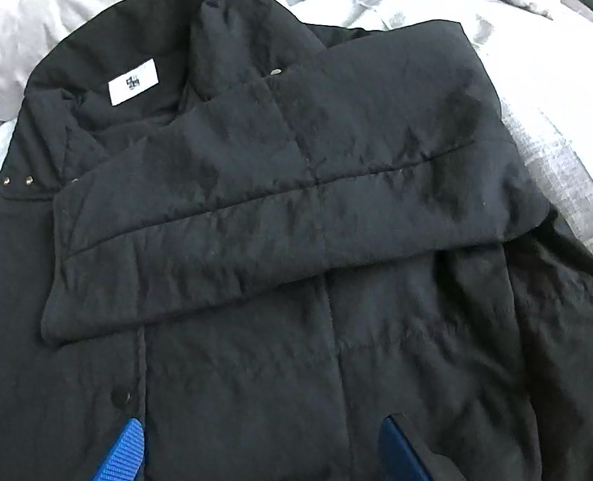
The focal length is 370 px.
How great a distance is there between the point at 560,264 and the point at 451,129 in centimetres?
10.8

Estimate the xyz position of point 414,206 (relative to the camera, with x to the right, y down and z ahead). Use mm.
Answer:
(68, -22, 207)

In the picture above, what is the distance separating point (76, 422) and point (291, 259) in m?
0.191

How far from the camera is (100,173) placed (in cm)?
27.6

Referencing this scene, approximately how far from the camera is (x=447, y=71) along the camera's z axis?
0.243 m

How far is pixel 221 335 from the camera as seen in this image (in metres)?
0.214

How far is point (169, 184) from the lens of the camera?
0.252 meters

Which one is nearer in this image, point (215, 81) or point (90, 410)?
point (90, 410)

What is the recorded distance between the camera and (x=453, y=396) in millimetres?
172

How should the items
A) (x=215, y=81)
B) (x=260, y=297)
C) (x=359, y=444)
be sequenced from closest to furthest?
(x=359, y=444) → (x=260, y=297) → (x=215, y=81)

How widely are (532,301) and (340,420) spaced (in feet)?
0.423

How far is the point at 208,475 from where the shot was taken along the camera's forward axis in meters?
0.173

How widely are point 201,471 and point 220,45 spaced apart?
1.137 feet

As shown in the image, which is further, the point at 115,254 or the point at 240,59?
the point at 240,59

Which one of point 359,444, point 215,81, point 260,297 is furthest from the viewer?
point 215,81

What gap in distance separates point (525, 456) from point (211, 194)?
9.78 inches

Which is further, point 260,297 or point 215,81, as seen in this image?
point 215,81

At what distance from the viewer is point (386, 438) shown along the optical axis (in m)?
0.098

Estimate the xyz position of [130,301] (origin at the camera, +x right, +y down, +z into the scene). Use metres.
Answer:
(-0.107, 0.036, 0.219)

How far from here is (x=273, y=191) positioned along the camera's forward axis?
23.6 cm

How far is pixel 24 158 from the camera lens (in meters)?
0.345

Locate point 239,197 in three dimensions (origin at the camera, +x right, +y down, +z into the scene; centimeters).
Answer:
(-3.7, -2.9, 23.9)

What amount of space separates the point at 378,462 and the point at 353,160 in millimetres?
179
